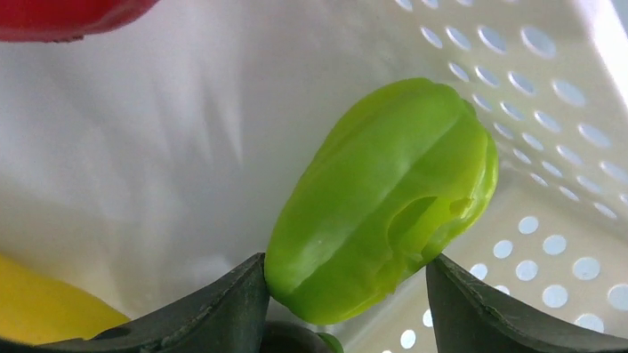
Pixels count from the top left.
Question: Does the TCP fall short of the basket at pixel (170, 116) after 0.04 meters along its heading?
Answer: No

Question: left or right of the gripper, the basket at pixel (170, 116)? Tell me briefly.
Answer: Left, no doubt.

